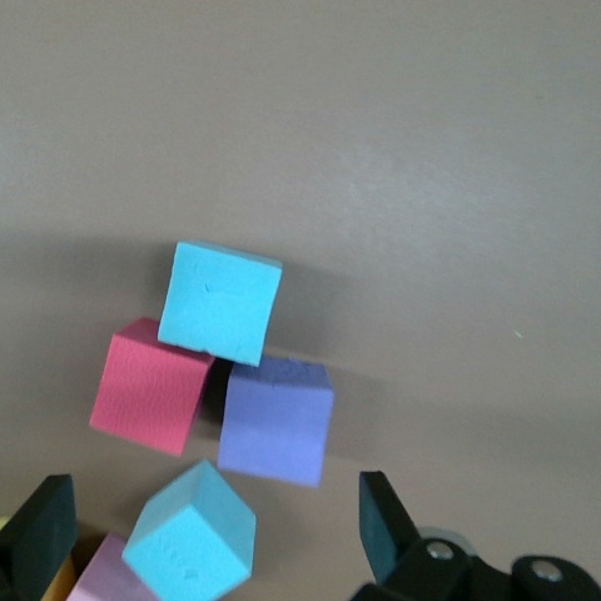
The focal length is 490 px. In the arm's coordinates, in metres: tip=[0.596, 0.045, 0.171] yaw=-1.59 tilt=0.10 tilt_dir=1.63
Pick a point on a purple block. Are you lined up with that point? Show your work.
Purple block: pixel (278, 406)
Where the gripper would land: (250, 378)
Error right in the image ≈ 0.016 m
Error up in the image ≈ -0.017 m
Image right, in the arm's axes = (cos(yaw), sin(yaw)) = (cos(-1.59), sin(-1.59)) = (-0.019, -1.000)
Image up, in the arm's axes = (-sin(yaw), cos(yaw)) = (1.000, -0.019)
Move = error right * image right + error up * image up = 0.016 * (-0.019, -1.000) + (-0.017) * (1.000, -0.019) = (-0.017, -0.016) m
Target = tip + move = (0.596, 0.045) + (-0.017, -0.016) = (0.579, 0.029) m
Length of the move = sqrt((-0.017)^2 + (-0.016)^2) = 0.023 m
Lined up (within 0.02 m)? 0.023 >= 0.02, so no
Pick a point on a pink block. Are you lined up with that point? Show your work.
Pink block: pixel (153, 381)
Where the gripper would land: (250, 378)
Error right in the image ≈ -0.057 m
Error up in the image ≈ -0.001 m
Image right, in the arm's axes = (cos(yaw), sin(yaw)) = (cos(-1.59), sin(-1.59)) = (-0.019, -1.000)
Image up, in the arm's axes = (-sin(yaw), cos(yaw)) = (1.000, -0.019)
Move = error right * image right + error up * image up = -0.057 * (-0.019, -1.000) + (-0.001) * (1.000, -0.019) = (0.000, 0.057) m
Target = tip + move = (0.596, 0.045) + (0.000, 0.057) = (0.596, 0.102) m
Length of the move = sqrt(0.000^2 + 0.057^2) = 0.057 m
Lined up (within 0.02 m)? 0.057 >= 0.02, so no
